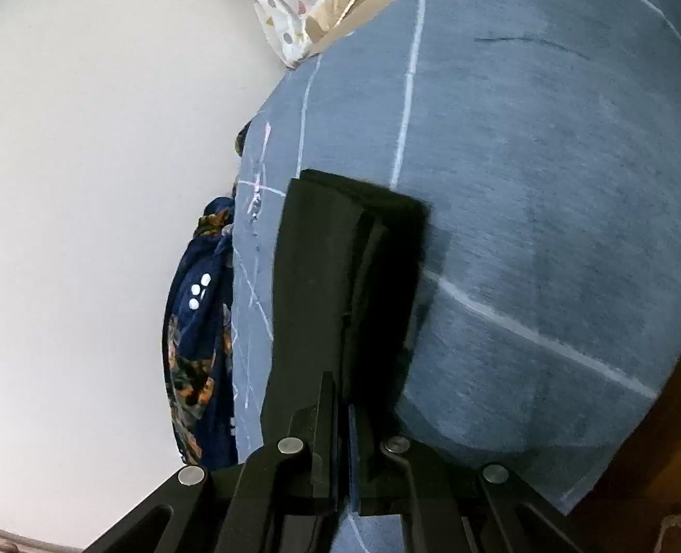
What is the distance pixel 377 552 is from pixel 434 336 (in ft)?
0.335

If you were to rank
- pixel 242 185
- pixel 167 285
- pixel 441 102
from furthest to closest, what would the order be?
pixel 167 285
pixel 242 185
pixel 441 102

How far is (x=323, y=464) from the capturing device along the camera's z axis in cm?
7.2

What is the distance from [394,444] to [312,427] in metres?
0.026

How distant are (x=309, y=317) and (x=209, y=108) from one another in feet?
2.148

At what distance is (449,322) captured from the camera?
0.085 metres

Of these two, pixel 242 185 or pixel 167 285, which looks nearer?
pixel 242 185

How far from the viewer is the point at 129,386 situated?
0.681m

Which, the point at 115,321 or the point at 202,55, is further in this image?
the point at 115,321

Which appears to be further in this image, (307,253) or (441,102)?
(307,253)

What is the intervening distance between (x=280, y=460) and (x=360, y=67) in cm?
16.7

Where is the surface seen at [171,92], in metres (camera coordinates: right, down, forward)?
(-0.370, -0.415, 0.551)

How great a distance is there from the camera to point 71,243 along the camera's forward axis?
546 mm

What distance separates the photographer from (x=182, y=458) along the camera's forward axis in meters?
0.765

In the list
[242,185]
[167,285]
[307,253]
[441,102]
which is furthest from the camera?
[167,285]

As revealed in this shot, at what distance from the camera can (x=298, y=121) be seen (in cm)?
22.2

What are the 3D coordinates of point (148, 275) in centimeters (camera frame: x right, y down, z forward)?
(-43.9, -0.8, 64.2)

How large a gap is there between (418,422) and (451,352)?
29mm

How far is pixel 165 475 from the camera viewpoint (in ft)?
2.576

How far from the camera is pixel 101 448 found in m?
0.677

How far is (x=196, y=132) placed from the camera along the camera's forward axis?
0.602 metres

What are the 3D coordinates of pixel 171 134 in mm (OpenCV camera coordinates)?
(-366, -316, 583)

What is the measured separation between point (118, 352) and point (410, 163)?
0.831 meters
